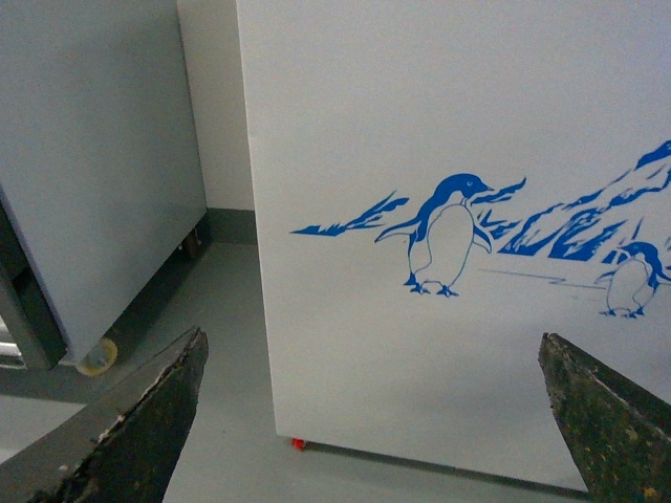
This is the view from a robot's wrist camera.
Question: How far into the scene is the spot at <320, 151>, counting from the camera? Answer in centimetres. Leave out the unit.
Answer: 35.8

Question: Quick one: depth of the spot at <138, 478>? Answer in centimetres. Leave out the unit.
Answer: 7.3

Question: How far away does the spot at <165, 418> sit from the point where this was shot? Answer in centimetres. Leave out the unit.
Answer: 7.9

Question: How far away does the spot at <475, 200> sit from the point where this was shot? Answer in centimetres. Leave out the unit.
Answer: 35.1

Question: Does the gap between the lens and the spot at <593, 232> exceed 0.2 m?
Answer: yep

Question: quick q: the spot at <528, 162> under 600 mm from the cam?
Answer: yep

